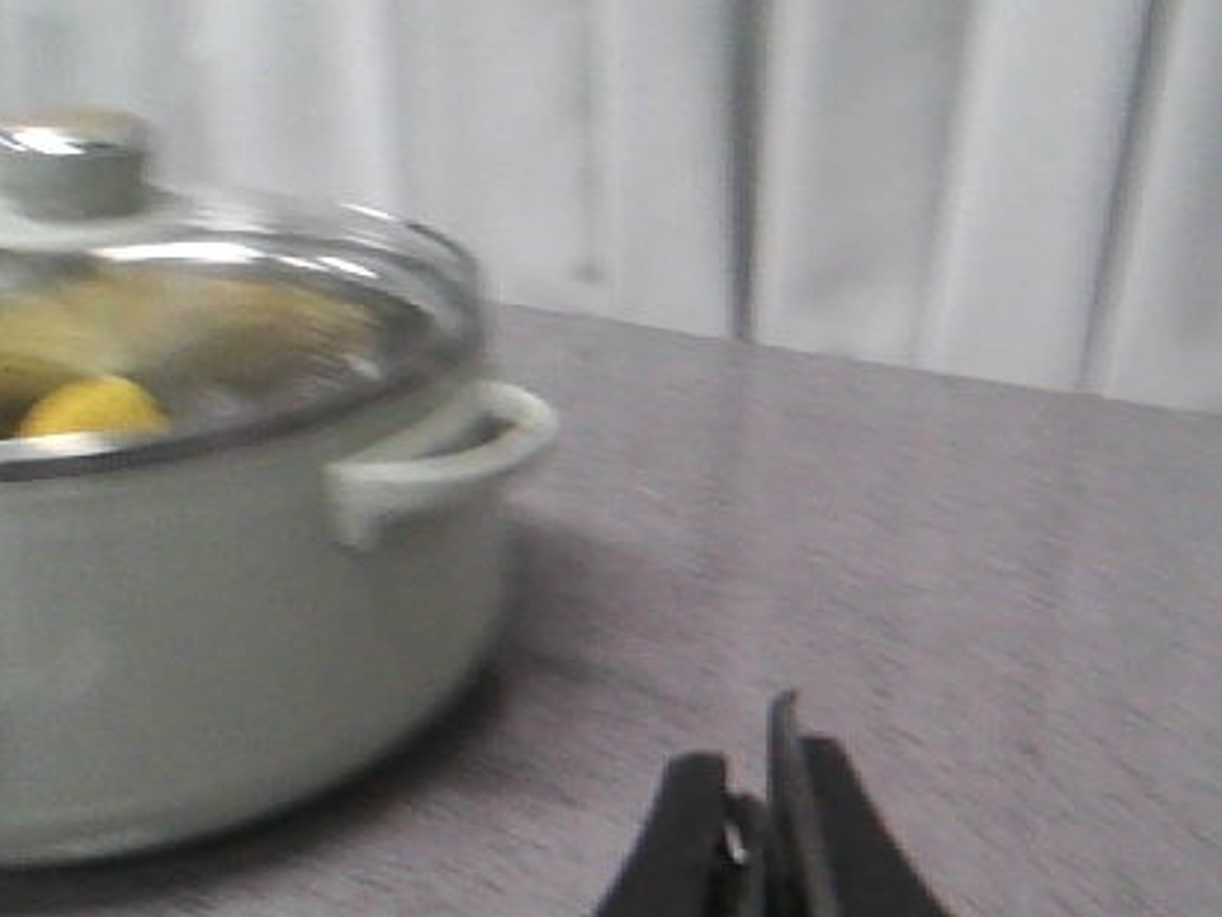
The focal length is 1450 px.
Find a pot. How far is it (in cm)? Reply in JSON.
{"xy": [155, 462], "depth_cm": 35.9}
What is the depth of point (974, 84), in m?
0.724
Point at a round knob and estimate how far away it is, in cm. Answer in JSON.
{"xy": [69, 167], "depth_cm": 41.7}
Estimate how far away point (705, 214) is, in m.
0.800
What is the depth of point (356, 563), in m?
0.403
